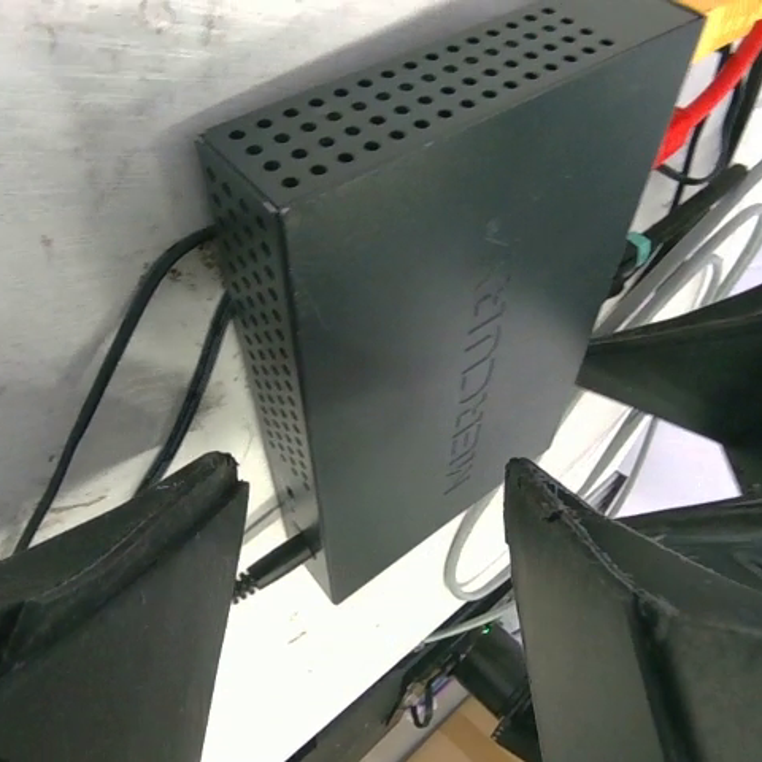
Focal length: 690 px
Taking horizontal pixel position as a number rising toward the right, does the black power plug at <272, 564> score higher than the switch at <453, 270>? no
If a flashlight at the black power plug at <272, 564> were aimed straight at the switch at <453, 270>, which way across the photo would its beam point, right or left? right
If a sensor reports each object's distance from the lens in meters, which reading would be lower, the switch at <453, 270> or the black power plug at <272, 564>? the switch
